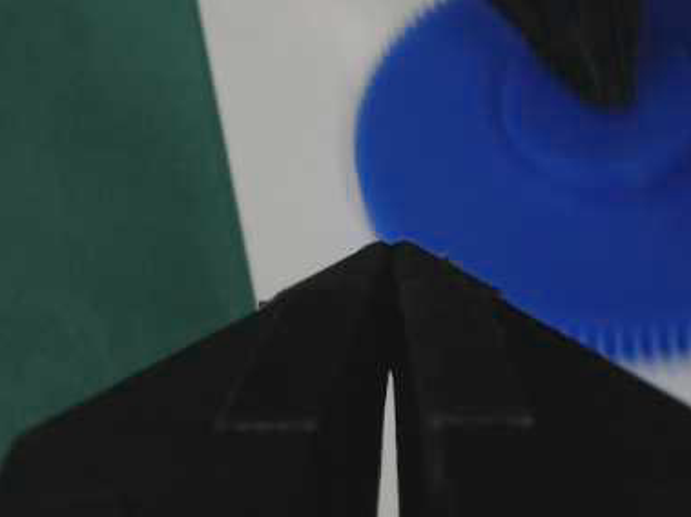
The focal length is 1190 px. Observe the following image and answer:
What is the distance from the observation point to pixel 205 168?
1.247ft

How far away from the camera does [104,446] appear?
0.085 metres

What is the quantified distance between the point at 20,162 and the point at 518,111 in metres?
0.165

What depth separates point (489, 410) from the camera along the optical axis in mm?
89

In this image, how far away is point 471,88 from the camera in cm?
36.8

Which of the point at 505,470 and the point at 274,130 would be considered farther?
the point at 274,130

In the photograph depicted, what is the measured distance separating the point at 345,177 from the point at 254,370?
26.9 cm

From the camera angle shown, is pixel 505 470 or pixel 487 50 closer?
pixel 505 470

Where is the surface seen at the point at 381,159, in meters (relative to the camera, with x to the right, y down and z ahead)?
(0.011, -0.030, 0.361)

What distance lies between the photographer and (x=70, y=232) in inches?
14.77

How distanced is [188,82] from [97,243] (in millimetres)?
67

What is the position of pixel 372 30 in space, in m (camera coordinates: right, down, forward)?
(0.009, -0.077, 0.399)

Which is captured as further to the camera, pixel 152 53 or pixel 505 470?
pixel 152 53

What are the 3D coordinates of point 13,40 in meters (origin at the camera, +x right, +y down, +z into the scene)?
(-0.119, -0.078, 0.430)

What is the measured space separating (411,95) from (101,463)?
297mm

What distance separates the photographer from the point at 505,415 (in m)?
0.088

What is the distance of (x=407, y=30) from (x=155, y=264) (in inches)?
4.44

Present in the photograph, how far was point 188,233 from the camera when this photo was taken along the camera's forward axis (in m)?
0.366

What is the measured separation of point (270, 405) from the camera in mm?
91

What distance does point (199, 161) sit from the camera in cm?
38.2

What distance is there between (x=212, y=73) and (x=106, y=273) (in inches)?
3.24
